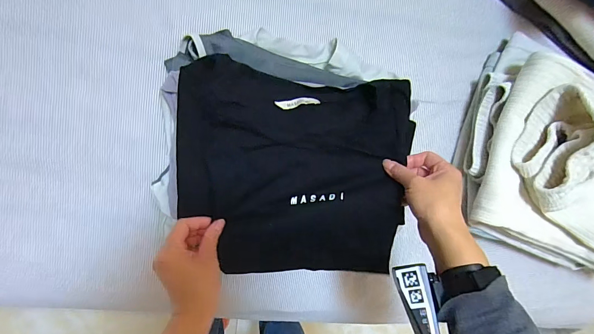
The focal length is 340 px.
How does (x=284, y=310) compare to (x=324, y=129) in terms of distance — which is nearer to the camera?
(x=324, y=129)

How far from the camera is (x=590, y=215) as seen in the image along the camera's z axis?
494 millimetres

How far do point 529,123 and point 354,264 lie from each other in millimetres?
314

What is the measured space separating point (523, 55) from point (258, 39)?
0.395 meters

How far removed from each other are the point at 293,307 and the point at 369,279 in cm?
13.9

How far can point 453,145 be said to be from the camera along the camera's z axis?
0.537 m

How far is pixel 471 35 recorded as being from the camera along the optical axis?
544 millimetres

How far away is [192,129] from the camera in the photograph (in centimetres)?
40.2

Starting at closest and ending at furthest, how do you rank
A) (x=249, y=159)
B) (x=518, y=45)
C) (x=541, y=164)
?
(x=249, y=159) < (x=541, y=164) < (x=518, y=45)

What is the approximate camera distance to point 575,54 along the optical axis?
54.6 centimetres

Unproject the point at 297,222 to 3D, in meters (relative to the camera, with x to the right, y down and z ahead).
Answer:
(0.000, 0.072, 0.438)

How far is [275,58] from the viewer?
17.99 inches

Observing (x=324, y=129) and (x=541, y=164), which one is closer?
(x=324, y=129)

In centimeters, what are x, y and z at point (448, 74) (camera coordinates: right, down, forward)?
(24.1, -14.8, 53.9)

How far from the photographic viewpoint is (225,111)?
39.6 cm

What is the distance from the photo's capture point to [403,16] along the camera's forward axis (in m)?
0.517

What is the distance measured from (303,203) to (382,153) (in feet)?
0.382

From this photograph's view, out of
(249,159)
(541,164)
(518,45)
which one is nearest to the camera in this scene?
(249,159)

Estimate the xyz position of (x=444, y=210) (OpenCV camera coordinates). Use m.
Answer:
(0.154, 0.045, 0.355)

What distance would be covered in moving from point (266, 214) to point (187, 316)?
5.71 inches

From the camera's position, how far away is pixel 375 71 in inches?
19.40

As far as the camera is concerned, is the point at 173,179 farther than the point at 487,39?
No

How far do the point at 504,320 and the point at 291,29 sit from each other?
41.8 centimetres
